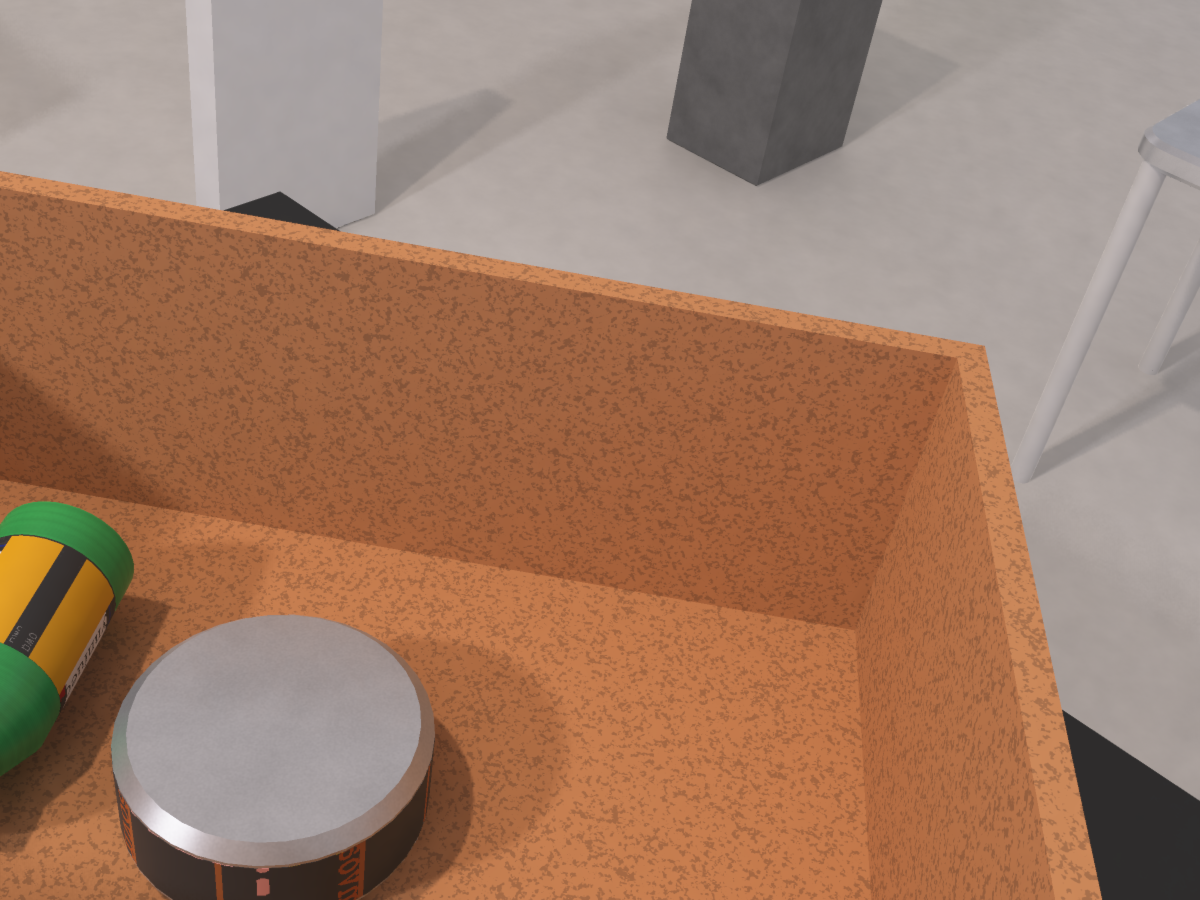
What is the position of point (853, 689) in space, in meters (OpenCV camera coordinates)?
(0.084, 0.080, 0.448)

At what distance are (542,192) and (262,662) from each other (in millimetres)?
1753

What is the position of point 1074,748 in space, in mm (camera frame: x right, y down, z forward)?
(157, 99, 446)

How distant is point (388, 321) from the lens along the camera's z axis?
0.41 meters

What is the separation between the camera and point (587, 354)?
410 millimetres

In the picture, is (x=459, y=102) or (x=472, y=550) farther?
(x=459, y=102)

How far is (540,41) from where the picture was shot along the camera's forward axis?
2.52m

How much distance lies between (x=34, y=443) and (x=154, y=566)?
6.1cm

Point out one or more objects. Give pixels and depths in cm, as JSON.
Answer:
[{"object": "can", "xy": [273, 762], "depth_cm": 35.2}]

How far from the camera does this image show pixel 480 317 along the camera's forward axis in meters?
0.41

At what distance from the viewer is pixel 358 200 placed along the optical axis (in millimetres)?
1905

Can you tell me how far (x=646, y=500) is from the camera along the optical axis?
44.3cm

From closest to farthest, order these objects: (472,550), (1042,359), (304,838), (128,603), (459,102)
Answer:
(304,838)
(128,603)
(472,550)
(1042,359)
(459,102)

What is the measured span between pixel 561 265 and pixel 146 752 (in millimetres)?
1602

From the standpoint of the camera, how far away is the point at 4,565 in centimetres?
38.3

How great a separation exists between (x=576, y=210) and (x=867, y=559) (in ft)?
5.40

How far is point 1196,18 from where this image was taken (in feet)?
10.36

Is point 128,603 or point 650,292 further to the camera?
point 128,603
